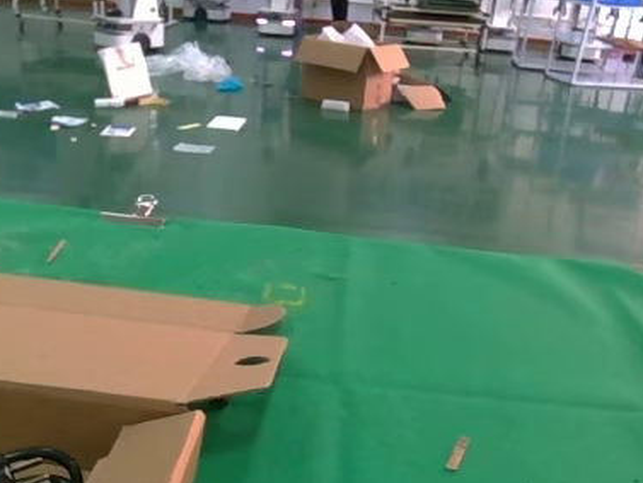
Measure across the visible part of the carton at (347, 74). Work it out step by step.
Physical span ≈ 57.2 cm
Edges: (302, 70), (392, 79)
Span in the image = √((392 − 302)² + (79 − 70)²) = 90 px
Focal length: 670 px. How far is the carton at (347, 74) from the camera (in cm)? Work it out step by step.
Distance = focal length × physical span ÷ span in the image = 670 × 57.2 ÷ 90 = 425.8 cm
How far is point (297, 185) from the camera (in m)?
3.02
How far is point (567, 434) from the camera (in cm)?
46.7
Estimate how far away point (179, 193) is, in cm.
284.6
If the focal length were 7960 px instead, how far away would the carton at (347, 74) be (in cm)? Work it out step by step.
Distance = focal length × physical span ÷ span in the image = 7960 × 57.2 ÷ 90 = 5059.0 cm
